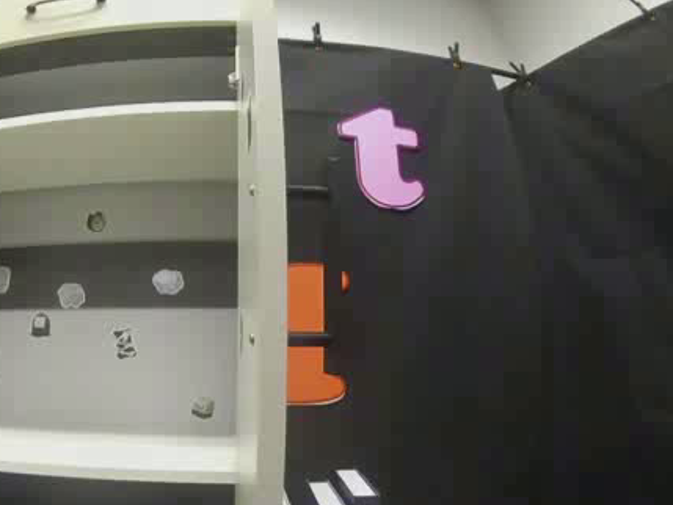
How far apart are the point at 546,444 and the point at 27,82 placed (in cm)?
123.1

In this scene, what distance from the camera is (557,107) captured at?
1116 mm

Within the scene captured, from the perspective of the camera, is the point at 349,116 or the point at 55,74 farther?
the point at 349,116

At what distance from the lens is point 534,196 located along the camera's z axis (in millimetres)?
1141

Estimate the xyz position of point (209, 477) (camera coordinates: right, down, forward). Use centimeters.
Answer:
(-11.6, 24.4, 42.2)

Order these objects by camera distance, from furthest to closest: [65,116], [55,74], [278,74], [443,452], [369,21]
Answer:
[369,21] → [443,452] → [55,74] → [65,116] → [278,74]

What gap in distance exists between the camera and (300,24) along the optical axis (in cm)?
127.7

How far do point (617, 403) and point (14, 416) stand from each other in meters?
1.115

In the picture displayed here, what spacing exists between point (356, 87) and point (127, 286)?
0.757 meters

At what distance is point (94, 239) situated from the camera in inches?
29.41

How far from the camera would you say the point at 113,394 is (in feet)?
2.252

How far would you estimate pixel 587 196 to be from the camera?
102.0cm

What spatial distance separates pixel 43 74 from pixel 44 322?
454 mm

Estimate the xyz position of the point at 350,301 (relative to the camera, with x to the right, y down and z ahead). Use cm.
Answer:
(2.8, 10.6, 96.0)

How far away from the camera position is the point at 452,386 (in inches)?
37.82

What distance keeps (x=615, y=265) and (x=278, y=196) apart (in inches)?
35.70

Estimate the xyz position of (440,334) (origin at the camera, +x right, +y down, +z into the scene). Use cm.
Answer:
(21.2, 17.7, 98.5)

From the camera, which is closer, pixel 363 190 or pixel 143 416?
pixel 143 416

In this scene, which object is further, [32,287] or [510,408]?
[510,408]

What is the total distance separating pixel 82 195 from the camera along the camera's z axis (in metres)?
0.762

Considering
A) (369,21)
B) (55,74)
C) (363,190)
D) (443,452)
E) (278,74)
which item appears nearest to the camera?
(278,74)

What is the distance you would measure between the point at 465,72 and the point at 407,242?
1.984 ft

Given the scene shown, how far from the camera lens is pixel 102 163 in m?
0.681
